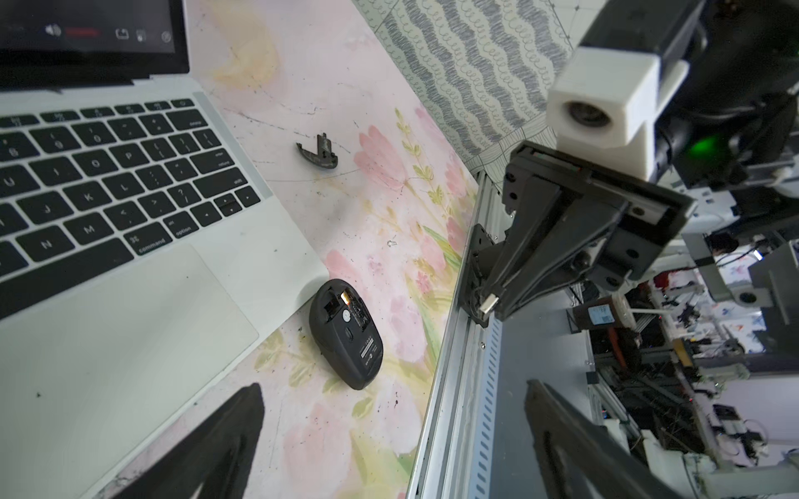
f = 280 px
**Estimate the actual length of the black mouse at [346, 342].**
3.6in end to end.

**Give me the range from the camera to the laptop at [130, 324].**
I'd estimate 6.7in.

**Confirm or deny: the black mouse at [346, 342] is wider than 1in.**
yes

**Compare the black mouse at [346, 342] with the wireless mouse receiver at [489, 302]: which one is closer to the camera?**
The wireless mouse receiver is in front.

